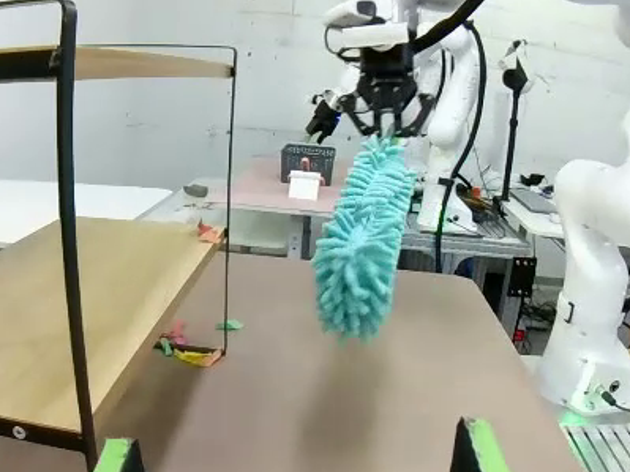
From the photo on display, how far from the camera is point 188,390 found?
0.587 m

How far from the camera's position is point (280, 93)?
3.327m

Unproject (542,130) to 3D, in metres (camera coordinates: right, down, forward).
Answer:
(1.431, -0.681, 3.366)

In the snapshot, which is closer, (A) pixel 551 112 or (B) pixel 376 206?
(B) pixel 376 206

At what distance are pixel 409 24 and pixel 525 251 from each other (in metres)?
1.405

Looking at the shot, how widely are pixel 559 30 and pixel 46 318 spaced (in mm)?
3602

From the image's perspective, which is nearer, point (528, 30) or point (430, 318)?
point (430, 318)

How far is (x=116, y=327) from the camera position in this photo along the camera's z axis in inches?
14.22

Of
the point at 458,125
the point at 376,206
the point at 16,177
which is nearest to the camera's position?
the point at 376,206

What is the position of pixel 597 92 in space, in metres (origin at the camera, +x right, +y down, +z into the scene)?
(1.830, -0.953, 3.316)

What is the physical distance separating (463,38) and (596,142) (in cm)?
212.2

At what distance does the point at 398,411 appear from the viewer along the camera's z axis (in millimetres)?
585

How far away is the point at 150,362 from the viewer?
0.633 metres

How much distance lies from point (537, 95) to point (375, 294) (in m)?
3.326

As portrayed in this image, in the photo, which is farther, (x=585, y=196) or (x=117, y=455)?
(x=585, y=196)

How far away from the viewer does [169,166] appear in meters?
3.421

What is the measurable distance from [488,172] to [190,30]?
1.892 meters

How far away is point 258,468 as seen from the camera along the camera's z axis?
47.4 centimetres

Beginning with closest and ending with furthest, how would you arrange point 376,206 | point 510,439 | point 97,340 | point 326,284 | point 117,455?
point 117,455, point 97,340, point 326,284, point 376,206, point 510,439

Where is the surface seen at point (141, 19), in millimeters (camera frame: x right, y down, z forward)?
(-1020, -1330, 3178)

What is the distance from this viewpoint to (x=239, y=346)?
692 mm

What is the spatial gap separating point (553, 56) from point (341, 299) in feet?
11.184

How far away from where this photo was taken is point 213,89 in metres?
3.308
